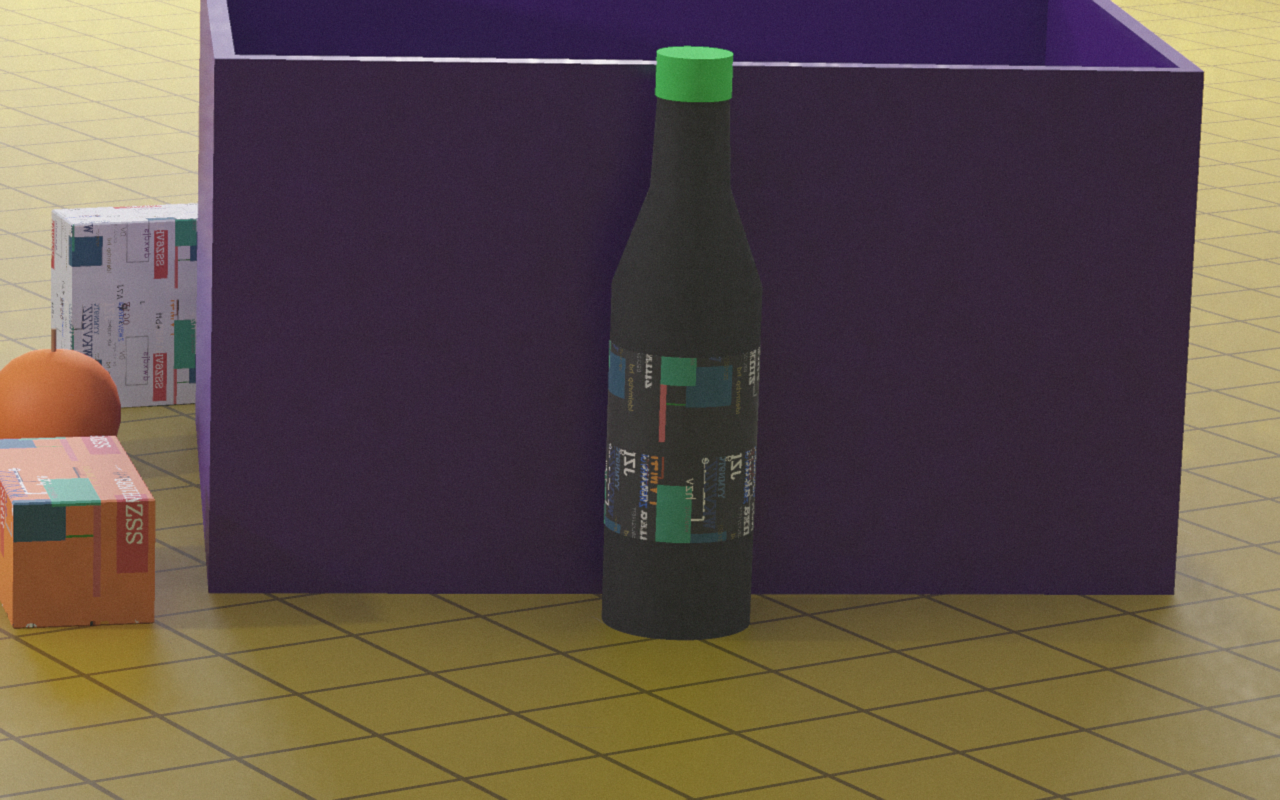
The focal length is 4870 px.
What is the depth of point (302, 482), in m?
1.974
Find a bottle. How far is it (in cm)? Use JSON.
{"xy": [683, 377], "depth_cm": 191.0}
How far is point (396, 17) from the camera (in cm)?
222.9
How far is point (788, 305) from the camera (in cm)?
197.9
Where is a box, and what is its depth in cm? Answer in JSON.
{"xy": [75, 534], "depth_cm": 191.8}
